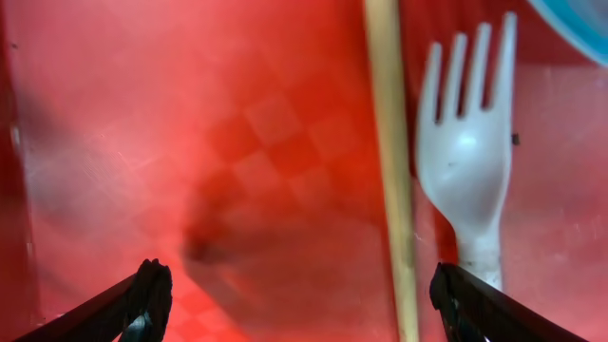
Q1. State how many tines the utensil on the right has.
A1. Four tines

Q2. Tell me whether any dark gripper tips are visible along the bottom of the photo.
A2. Yes, dark gripper tips are visible along the bottom.

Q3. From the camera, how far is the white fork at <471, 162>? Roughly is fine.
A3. around 3 inches

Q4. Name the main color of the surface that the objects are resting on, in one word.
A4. Red

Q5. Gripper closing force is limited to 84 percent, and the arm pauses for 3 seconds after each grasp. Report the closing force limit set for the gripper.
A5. The gripper's closing force is limited to 84 percent.

